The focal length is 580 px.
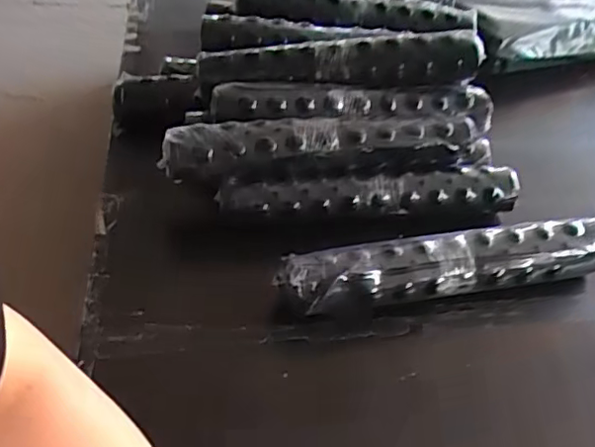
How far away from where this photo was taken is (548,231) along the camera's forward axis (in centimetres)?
70.7

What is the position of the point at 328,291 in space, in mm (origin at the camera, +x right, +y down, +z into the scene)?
(35, 76, 648)

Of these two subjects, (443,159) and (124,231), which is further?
(124,231)

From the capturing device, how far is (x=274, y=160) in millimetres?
754

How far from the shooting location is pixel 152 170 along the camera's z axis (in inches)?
35.47

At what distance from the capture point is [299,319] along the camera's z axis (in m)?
0.674

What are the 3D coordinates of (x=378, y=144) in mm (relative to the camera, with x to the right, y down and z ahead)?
(105, -103, 758)

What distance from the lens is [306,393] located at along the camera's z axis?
694 millimetres

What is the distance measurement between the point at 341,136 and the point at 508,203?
0.819 feet

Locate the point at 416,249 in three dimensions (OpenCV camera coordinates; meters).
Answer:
(0.139, 0.031, 0.679)

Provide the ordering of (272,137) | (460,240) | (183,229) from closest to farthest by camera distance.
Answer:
(460,240)
(272,137)
(183,229)

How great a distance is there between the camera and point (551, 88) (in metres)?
1.127

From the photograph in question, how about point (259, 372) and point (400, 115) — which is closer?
point (259, 372)

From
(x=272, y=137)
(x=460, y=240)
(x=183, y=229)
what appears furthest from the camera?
(x=183, y=229)

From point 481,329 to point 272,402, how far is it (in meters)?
0.266

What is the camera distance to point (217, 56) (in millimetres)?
870

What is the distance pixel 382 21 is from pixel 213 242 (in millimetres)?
435

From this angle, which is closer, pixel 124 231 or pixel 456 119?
pixel 456 119

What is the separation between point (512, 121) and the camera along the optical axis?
3.202ft

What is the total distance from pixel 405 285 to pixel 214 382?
25.9 centimetres

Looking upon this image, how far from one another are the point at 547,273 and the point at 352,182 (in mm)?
265

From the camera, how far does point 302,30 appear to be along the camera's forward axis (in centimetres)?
85.8

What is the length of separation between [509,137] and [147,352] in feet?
2.083
